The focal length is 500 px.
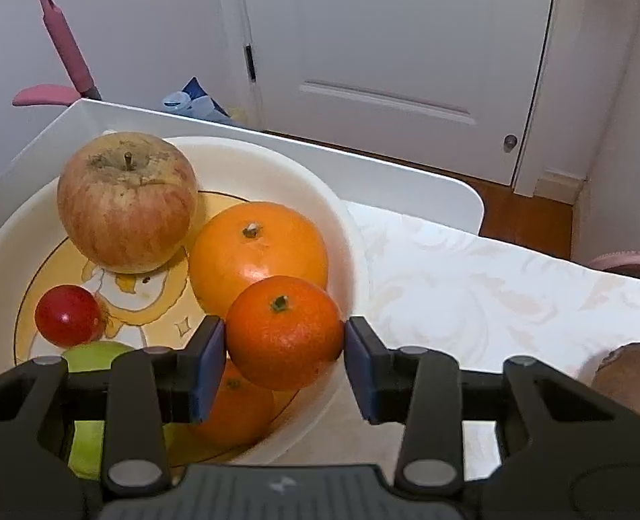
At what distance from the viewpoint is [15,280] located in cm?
24.1

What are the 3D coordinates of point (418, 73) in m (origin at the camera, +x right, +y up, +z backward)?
(0.249, 0.452, -1.159)

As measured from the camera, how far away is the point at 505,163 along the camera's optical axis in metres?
1.272

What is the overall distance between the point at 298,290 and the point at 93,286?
0.159m

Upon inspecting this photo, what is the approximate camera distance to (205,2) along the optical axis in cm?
112.8

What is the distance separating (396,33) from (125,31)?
621 millimetres

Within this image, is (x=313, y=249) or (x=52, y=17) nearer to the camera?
(x=313, y=249)

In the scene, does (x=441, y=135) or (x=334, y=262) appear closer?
(x=334, y=262)

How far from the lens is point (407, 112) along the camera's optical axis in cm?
126.6

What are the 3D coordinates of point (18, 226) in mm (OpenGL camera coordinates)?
(-168, 16, -245)

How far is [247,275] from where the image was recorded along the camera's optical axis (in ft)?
0.661

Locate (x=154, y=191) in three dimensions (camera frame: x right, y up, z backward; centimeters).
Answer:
(-7.5, 3.1, -21.8)

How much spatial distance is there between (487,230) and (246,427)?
1.172 meters

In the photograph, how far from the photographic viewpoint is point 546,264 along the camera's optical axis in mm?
251

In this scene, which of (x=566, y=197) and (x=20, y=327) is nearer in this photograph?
(x=20, y=327)

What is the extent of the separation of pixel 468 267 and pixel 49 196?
0.235 metres

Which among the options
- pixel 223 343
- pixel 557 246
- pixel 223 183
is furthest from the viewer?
pixel 557 246

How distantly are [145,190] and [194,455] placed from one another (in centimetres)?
11.7

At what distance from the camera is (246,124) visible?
57.86 inches

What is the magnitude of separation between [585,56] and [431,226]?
0.959 metres

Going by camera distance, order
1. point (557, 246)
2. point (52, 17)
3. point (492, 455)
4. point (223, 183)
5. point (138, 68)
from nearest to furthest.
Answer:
point (492, 455) < point (223, 183) < point (52, 17) < point (138, 68) < point (557, 246)

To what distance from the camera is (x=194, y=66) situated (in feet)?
3.882

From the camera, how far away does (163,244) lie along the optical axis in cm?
22.8
